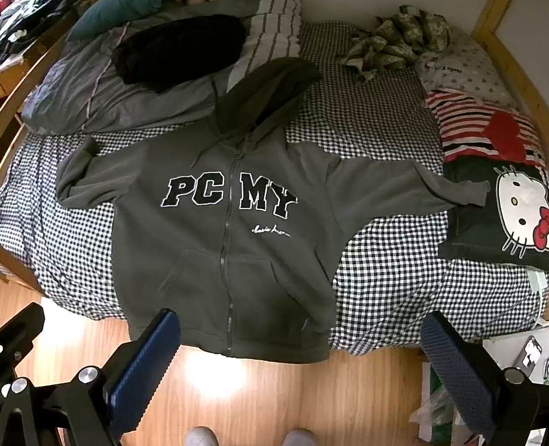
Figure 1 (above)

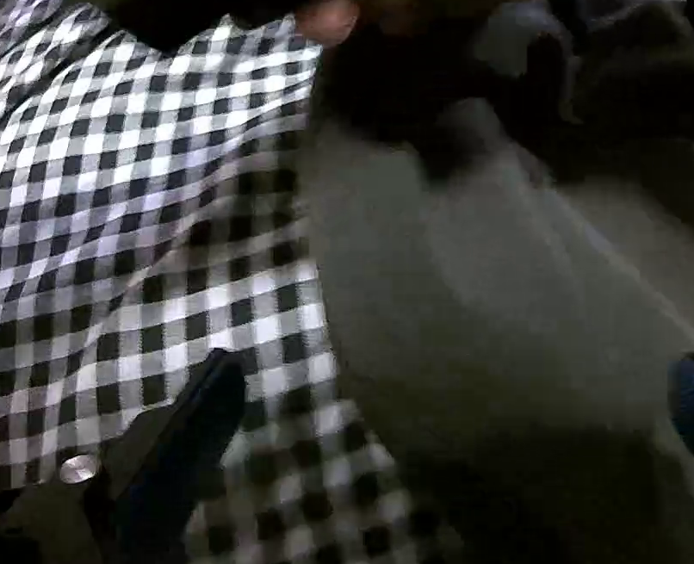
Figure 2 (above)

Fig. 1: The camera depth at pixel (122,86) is 27.4 inches.
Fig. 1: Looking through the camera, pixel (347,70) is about 35.9 inches away.
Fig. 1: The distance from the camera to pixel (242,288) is 21.3 inches.
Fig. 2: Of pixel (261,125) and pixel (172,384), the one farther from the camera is pixel (261,125).
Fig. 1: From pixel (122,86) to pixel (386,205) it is 31.1 inches.
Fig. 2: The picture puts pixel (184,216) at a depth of 8.5 inches.
